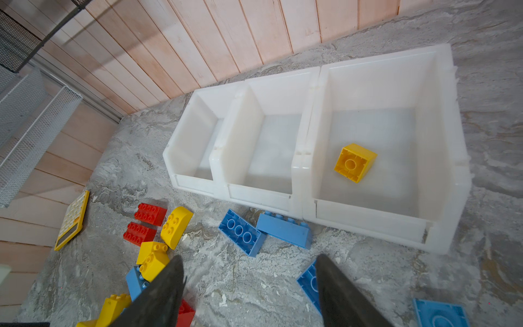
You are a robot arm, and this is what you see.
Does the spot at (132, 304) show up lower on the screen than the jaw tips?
yes
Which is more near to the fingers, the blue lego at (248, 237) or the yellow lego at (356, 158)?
blue lego
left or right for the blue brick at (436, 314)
right
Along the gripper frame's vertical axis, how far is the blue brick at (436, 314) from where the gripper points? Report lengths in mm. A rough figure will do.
down by 89
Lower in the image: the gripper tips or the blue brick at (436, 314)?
the blue brick at (436, 314)
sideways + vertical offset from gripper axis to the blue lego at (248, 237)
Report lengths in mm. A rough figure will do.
right by 1, down by 113
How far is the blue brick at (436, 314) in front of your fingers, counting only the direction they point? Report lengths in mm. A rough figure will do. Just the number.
19
